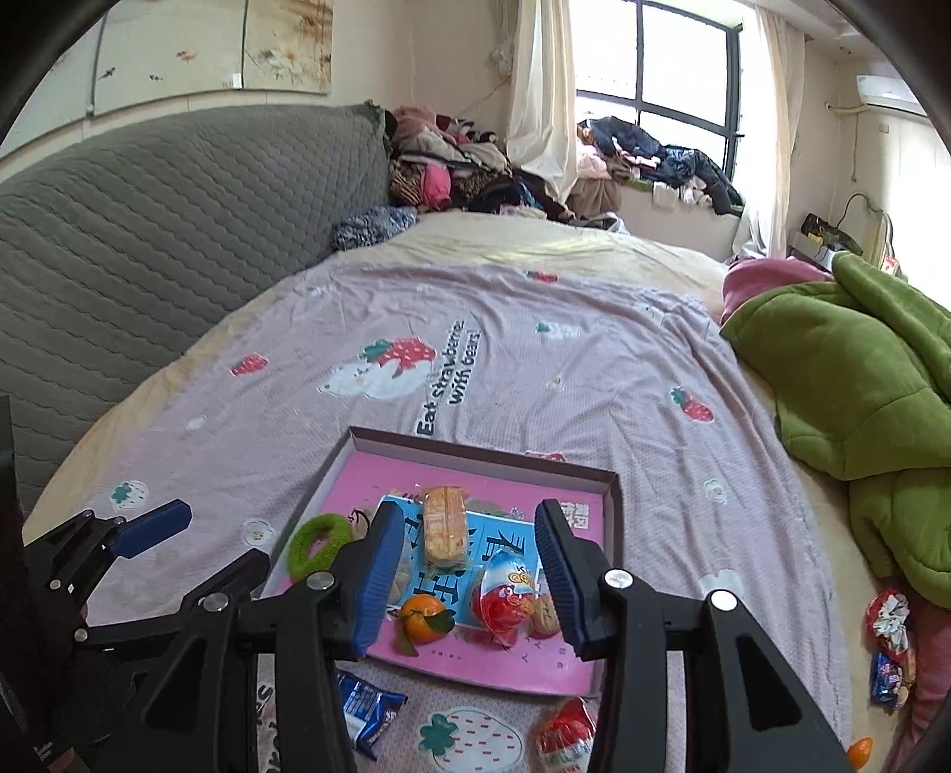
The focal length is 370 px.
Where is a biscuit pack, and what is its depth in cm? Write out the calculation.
Location: (444, 527)
Edges: (423, 528), (467, 527)
Apparent size = √((467 − 423)² + (528 − 527)²) = 44 px
Actual size ≈ 3.8 cm
Depth = focal length × actual size ÷ apparent size = 370 × 3.8 ÷ 44 = 32.0 cm
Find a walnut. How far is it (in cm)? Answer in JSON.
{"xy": [544, 616], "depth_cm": 24.6}
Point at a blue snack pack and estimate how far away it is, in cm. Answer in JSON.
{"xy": [366, 714], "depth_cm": 18.5}
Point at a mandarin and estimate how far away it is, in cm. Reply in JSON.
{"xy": [422, 616], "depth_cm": 24.3}
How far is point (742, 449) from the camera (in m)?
0.395
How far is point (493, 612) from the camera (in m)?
0.235
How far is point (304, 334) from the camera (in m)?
0.594
